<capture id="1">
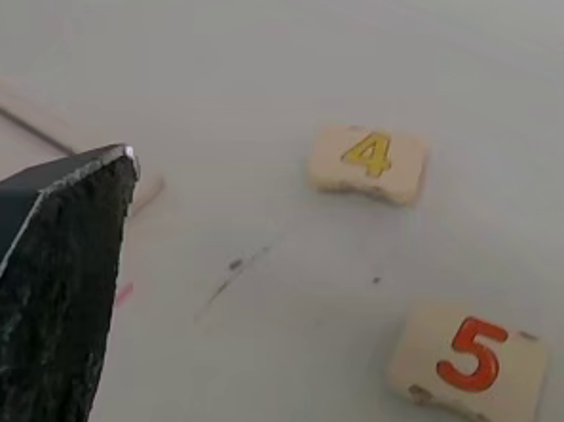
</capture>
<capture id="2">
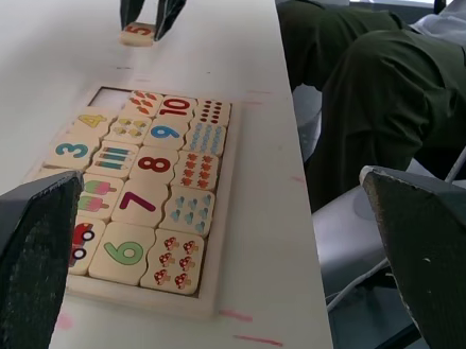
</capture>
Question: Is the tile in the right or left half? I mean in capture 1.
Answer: Right

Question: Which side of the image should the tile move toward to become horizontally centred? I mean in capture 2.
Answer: Right

